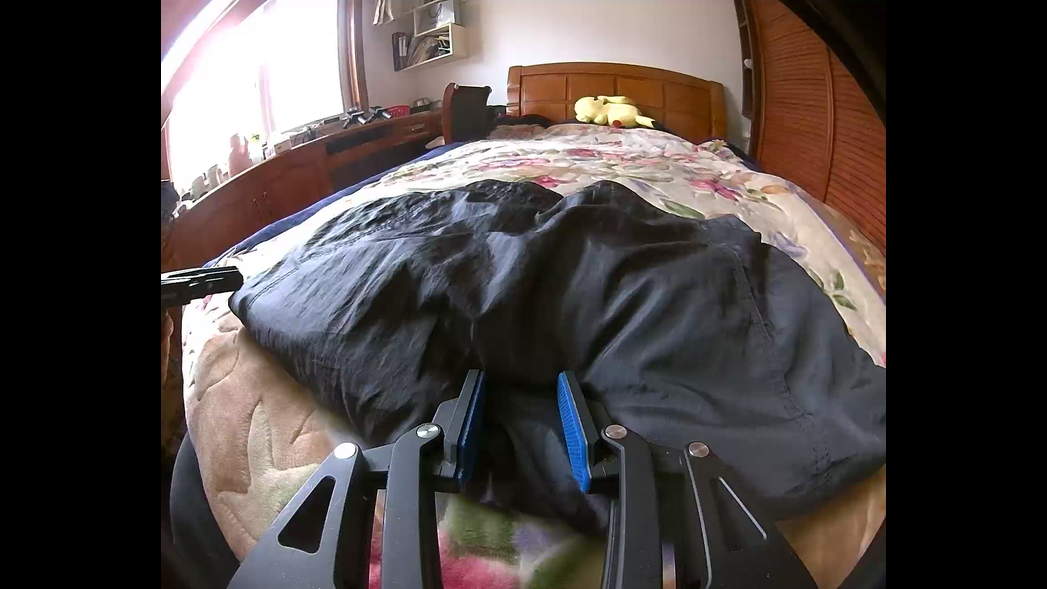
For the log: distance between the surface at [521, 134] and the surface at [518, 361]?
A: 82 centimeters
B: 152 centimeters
B
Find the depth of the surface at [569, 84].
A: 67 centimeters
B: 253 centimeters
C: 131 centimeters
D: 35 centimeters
C
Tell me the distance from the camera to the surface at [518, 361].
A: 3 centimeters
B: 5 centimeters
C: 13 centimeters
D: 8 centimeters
C
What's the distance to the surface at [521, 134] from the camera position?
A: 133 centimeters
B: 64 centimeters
A
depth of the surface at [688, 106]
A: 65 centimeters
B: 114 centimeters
B
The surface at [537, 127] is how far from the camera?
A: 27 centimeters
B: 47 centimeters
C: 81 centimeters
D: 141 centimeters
D
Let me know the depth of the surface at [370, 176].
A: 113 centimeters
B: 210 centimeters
A
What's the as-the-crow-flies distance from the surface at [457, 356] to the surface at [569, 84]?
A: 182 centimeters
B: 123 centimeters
A
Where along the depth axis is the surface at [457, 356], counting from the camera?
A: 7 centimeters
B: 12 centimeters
B
